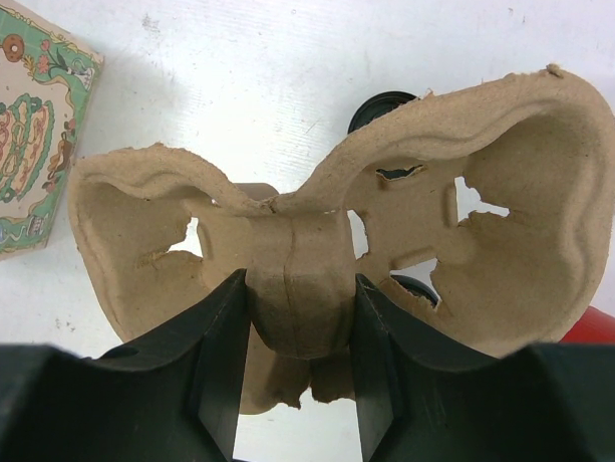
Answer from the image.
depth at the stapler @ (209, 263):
Not in view.
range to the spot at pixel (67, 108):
35.5 centimeters.
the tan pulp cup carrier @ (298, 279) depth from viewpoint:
11.9 centimeters.
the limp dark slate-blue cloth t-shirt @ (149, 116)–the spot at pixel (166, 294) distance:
Not in view.
